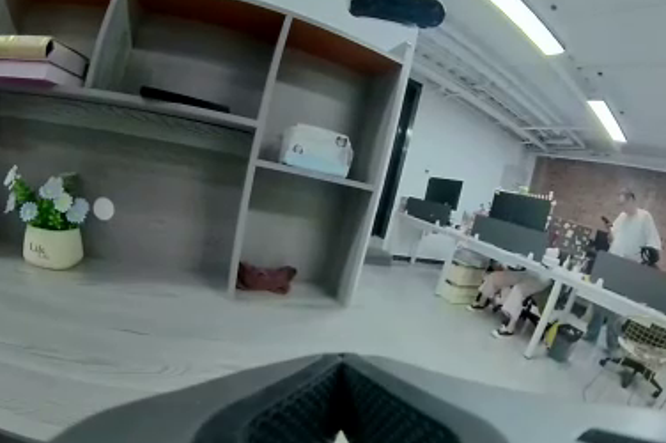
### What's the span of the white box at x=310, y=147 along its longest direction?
138 mm

